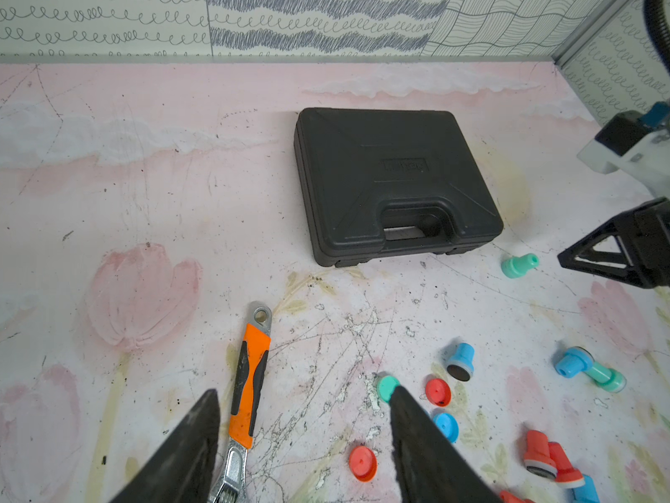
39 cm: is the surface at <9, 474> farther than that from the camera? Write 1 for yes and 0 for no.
0

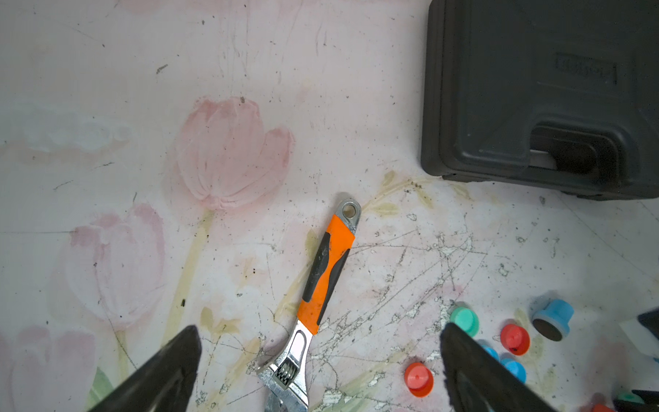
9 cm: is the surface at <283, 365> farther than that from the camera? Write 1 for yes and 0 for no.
1

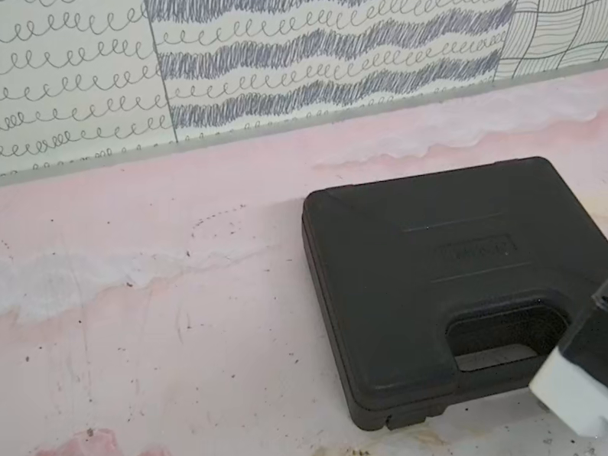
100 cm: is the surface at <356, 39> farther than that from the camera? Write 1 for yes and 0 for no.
0

